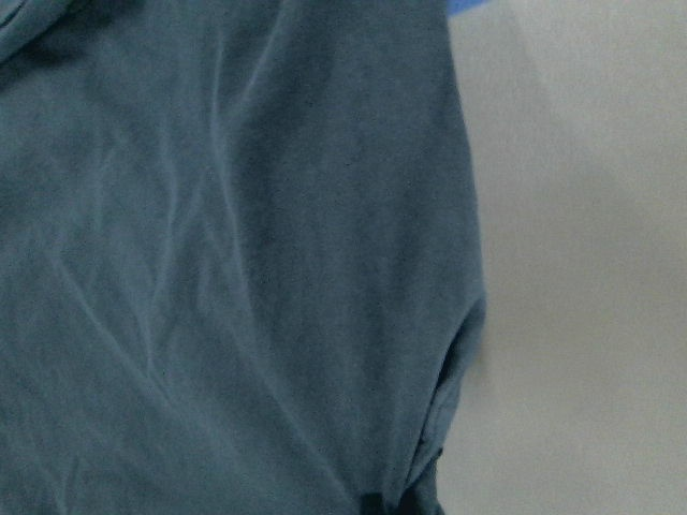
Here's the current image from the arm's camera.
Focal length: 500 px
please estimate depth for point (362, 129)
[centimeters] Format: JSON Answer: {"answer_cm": 20.1}
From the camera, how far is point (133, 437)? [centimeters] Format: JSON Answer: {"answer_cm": 28.2}
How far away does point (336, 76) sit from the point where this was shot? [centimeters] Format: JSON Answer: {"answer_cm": 20.2}
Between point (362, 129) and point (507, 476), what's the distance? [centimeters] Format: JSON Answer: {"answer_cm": 15.9}
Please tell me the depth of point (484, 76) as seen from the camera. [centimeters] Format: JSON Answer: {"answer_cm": 19.7}
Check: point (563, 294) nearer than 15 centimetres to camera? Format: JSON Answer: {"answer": false}
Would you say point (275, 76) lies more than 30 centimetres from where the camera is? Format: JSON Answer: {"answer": false}
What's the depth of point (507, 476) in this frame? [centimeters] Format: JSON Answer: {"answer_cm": 21.2}
